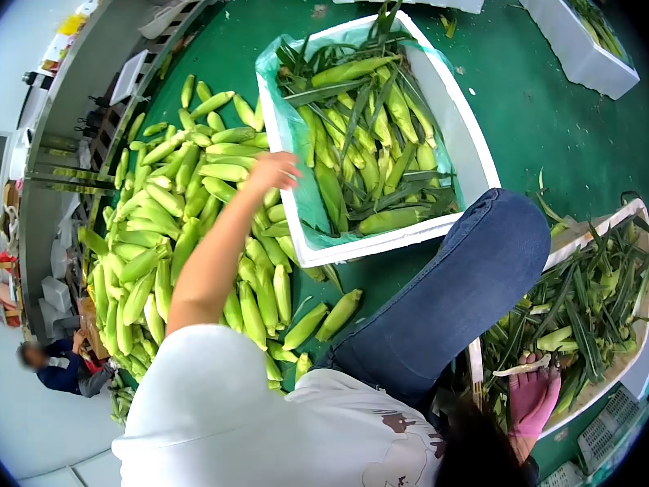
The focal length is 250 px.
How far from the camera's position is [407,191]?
0.667m

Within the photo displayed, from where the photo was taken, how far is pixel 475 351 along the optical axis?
0.360 meters

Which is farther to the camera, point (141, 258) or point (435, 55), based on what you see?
point (141, 258)

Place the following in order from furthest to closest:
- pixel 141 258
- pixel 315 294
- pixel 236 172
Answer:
pixel 315 294, pixel 236 172, pixel 141 258

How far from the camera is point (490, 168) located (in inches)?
15.71

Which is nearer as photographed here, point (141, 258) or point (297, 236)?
point (297, 236)

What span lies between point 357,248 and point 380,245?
0.144 ft

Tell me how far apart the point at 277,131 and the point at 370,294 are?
0.572 metres

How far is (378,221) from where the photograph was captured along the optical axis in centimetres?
66.6

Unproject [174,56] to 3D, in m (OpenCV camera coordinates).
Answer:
(-1.014, -1.298, 1.122)

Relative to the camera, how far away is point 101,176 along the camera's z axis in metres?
1.180

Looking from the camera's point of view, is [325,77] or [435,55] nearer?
[435,55]

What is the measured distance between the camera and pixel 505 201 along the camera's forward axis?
23.9 centimetres

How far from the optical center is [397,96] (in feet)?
1.976

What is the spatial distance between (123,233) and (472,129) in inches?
42.58

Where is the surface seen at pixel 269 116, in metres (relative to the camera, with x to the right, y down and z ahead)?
(-0.131, -0.308, 0.538)

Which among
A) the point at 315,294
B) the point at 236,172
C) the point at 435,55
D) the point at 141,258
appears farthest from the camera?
the point at 315,294

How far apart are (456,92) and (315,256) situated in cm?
47.8

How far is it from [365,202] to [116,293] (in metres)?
0.899

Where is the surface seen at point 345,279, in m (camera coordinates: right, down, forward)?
(0.071, 0.118, 0.817)

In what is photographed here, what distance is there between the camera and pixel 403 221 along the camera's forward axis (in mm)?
641

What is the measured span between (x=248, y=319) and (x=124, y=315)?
1.430ft

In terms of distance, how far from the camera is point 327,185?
2.217 feet
